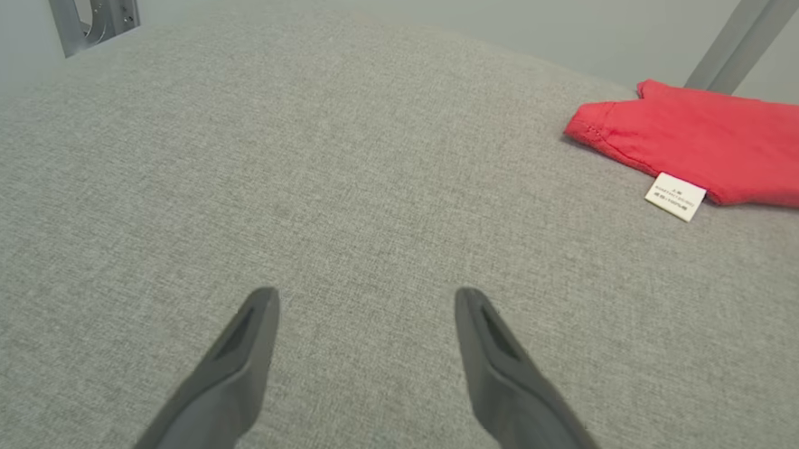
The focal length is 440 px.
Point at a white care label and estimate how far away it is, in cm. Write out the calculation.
Location: (676, 195)
Edge pixels: (654, 183), (698, 206)
Size in the image = sqrt((698 - 654)**2 + (206 - 183)**2) = 50 px
Physical size ~ 2.6 cm
Distance = focal length * physical size / size in the image = 440 * 2.6 / 50 = 22.9 cm
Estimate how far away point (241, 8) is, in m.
0.372
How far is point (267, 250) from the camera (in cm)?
18.5
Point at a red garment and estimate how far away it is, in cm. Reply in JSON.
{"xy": [784, 154], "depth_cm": 27.8}
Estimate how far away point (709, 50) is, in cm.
59.3
